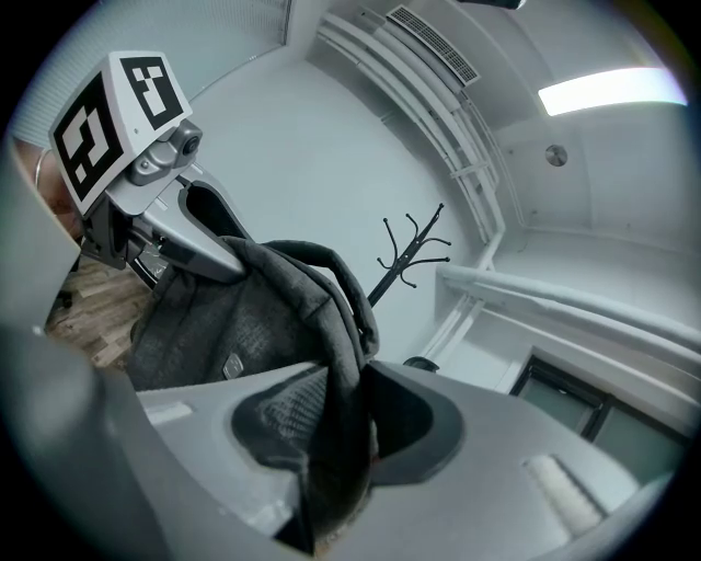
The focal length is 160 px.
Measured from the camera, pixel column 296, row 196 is 1205 millimetres away.
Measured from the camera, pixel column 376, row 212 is 1445 millimetres away.
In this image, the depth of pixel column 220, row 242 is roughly 110 millimetres.
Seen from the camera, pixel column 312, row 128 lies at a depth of 1099 millimetres.
